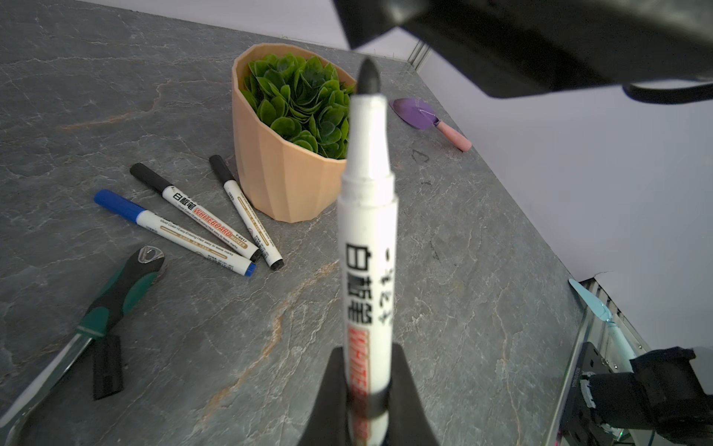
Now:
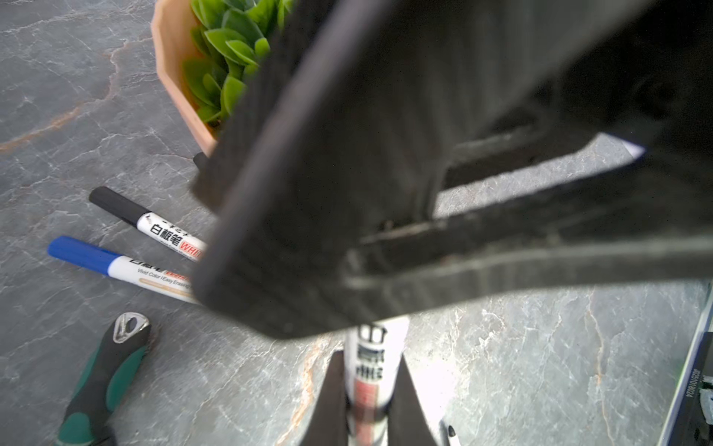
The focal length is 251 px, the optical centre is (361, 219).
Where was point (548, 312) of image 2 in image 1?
[465, 307]
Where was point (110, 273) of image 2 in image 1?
[137, 220]
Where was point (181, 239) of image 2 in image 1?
[195, 205]
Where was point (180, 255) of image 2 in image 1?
[191, 218]
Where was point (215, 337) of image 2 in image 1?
[208, 281]
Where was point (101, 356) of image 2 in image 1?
[127, 269]
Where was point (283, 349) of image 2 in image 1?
[260, 299]
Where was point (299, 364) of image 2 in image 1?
[271, 311]
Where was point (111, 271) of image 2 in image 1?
[139, 219]
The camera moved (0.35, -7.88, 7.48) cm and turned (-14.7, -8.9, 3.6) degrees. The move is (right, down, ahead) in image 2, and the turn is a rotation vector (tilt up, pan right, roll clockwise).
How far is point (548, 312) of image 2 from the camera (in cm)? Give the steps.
In image 1: (465, 307)
Lens distortion: small
Without the rotation = (465, 307) rotated by (14.7, 8.9, -3.6) degrees = (511, 235)
Parallax in y = 235 − 312 = -77 px
Pixels from centre = 235 − 219 = 16 px
Depth = (focal length × move down − pixels from centre × move ahead) / parallax = (251 × (-7.88) − 16 × 7.48) / (-77) = (-1977.88 − 119.68) / (-77) = -2097.56 / (-77) = 27.2 cm
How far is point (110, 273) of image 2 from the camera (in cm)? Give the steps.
In image 1: (137, 220)
Lens distortion: small
Without the rotation = (137, 220) rotated by (14.7, 8.9, -3.6) degrees = (193, 170)
Parallax in y = 170 − 273 = -103 px
Pixels from centre = 170 − 219 = -49 px
Depth = (focal length × move down − pixels from centre × move ahead) / parallax = (251 × (-7.88) − (-49) × 7.48) / (-103) = (-1977.88 − (-366.52)) / (-103) = -1611.36 / (-103) = 15.6 cm
